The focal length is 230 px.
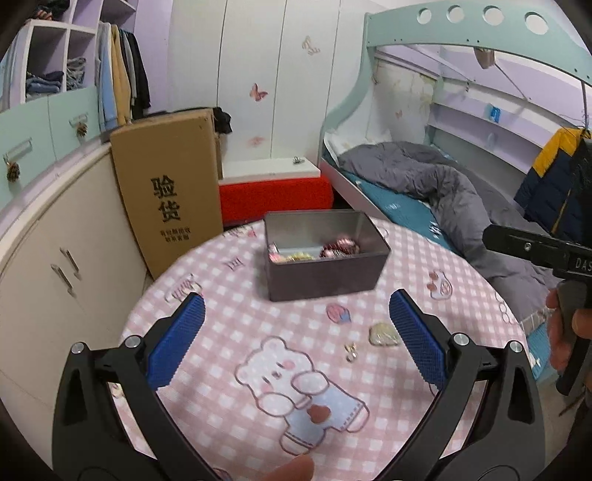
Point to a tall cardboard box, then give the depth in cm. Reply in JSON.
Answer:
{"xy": [167, 185], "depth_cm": 82.1}

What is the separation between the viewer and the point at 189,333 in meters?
0.09

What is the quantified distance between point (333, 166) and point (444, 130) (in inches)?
46.93

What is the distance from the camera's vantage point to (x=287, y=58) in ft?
4.02

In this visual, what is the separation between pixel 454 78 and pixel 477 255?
1800 mm

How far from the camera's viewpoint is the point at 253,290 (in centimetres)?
27.6

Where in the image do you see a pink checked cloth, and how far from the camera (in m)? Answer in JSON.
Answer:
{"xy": [229, 326], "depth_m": 0.230}

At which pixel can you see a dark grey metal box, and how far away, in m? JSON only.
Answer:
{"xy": [326, 274], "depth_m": 0.245}

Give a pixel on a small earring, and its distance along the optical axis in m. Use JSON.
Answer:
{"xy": [350, 352], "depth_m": 0.214}

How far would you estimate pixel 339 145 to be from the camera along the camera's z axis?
5.044ft

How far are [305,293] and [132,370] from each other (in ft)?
0.74

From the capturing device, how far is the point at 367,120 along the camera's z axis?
165.0 cm

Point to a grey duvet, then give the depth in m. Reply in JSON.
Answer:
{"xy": [444, 185], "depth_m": 0.995}

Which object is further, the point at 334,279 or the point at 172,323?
the point at 334,279

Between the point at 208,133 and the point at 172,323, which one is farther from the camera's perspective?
the point at 208,133

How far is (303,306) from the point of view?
0.26 m

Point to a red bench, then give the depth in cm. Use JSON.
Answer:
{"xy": [274, 196], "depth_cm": 141.4}

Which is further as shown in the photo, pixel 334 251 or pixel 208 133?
pixel 208 133

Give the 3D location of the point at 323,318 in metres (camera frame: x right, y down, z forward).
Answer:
(0.029, 0.103, 0.250)

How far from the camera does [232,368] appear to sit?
189 mm

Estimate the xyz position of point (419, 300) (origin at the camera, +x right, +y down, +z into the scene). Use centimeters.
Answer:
(16.6, 9.9, 27.2)

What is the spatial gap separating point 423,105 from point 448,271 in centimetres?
204.7

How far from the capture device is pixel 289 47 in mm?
1177
